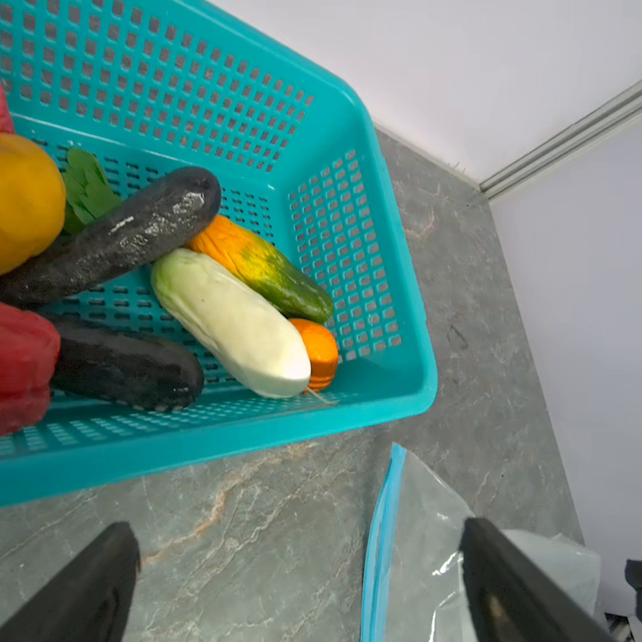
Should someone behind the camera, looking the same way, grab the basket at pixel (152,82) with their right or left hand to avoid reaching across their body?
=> left
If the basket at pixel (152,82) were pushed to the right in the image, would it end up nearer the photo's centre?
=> yes
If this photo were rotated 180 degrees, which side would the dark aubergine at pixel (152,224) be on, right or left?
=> right
